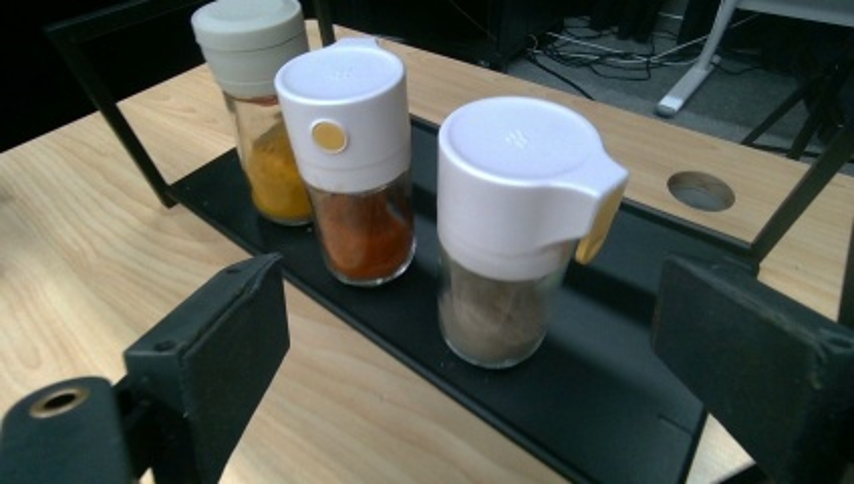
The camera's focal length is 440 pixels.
In the picture, is moving to the smooth white lid seen at (250, 31) from the centre a move away from or towards the right edge?
[1] towards
[2] away from
Answer:
2
Is the sign of range_to(the white-capped jar seen at (532, 180)) minus range_to(the smooth white lid seen at (250, 31)) positive or negative?
[1] positive
[2] negative
Answer:
2
Subtracting the camera distance of the white-capped jar seen at (532, 180) from that of the smooth white lid seen at (250, 31), is the result positive or negative?
[1] positive
[2] negative
Answer:
1
Shove the smooth white lid seen at (250, 31) away from the white-capped jar seen at (532, 180): does it go left or right in this picture?
[1] left
[2] right
Answer:
1
